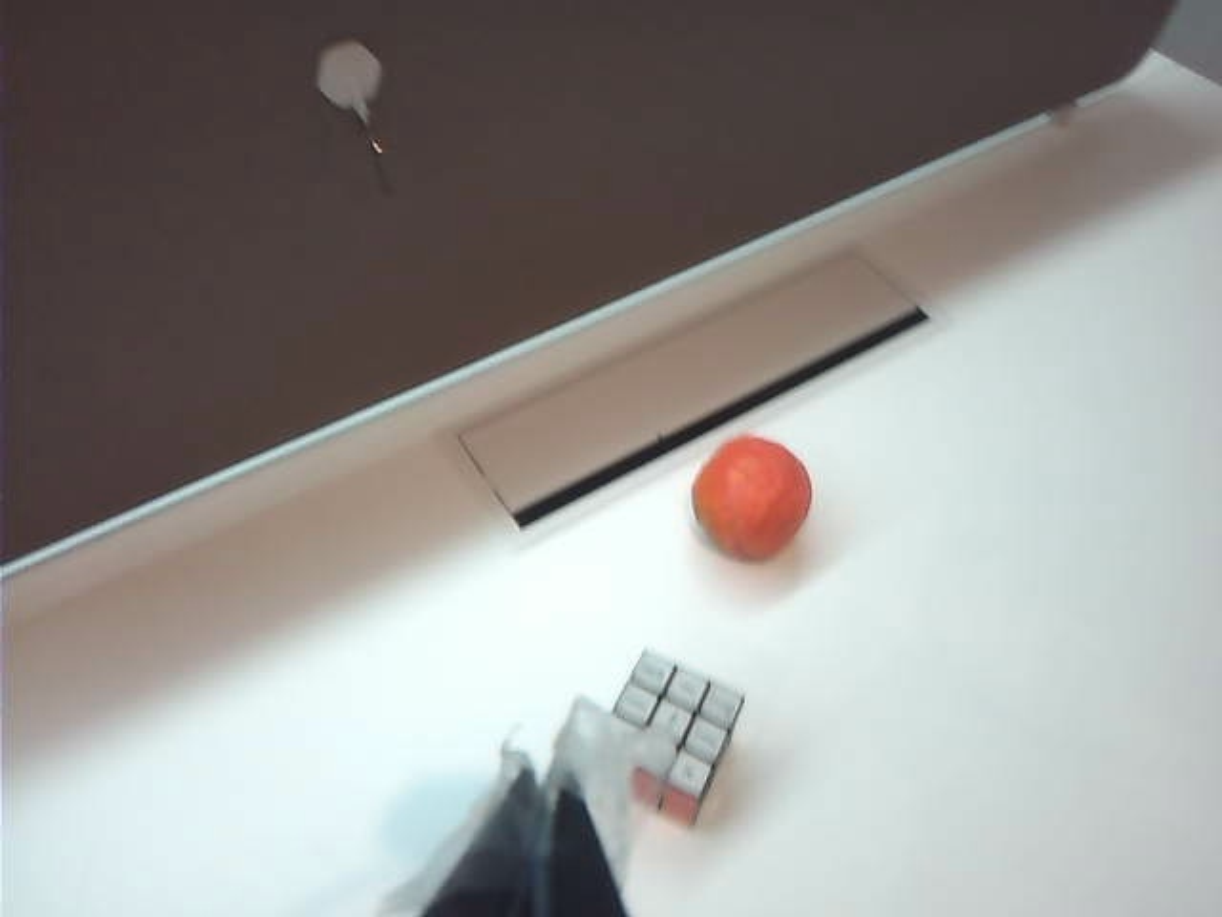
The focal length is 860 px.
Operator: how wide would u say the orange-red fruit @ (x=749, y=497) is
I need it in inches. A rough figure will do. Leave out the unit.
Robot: 3
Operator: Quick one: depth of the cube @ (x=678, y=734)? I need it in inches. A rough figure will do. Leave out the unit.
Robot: 17
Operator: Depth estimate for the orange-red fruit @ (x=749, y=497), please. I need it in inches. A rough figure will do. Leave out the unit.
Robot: 20
